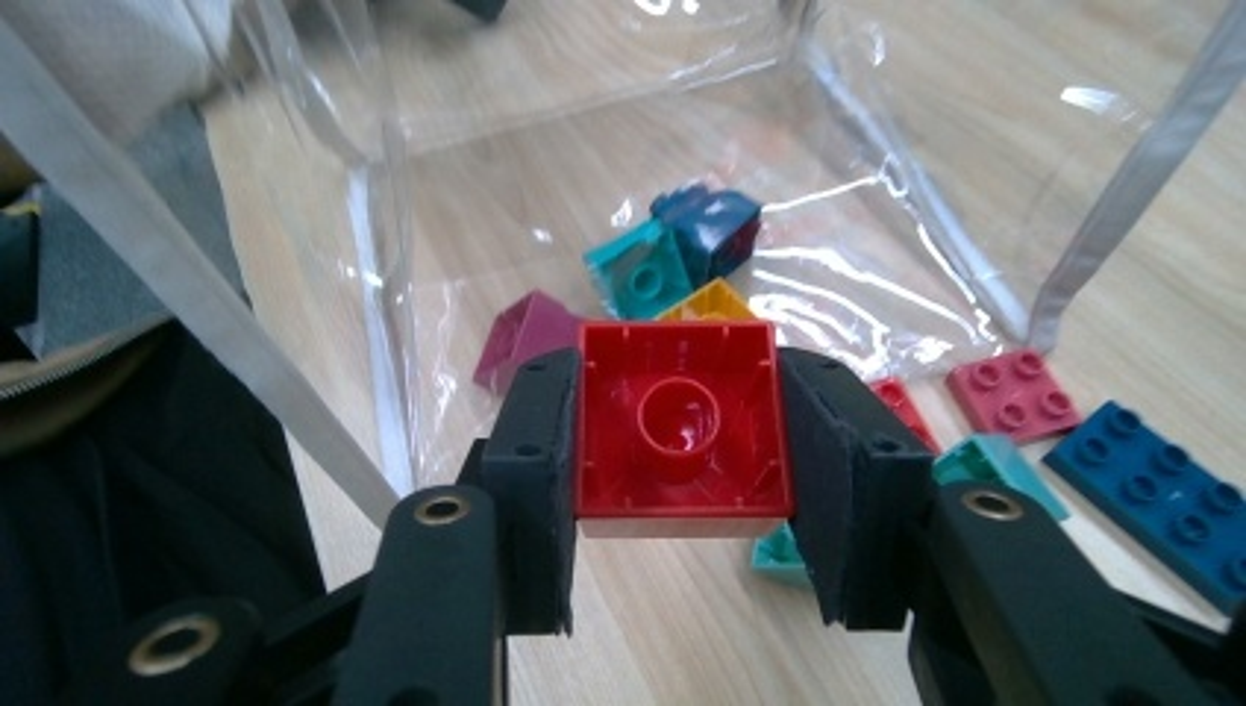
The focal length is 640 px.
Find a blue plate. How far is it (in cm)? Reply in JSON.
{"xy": [1162, 492], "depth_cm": 20.0}
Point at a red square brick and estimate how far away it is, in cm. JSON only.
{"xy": [677, 422], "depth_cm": 10.5}
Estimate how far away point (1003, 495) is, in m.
0.07
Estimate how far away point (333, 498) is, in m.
0.23
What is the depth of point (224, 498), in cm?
29.5
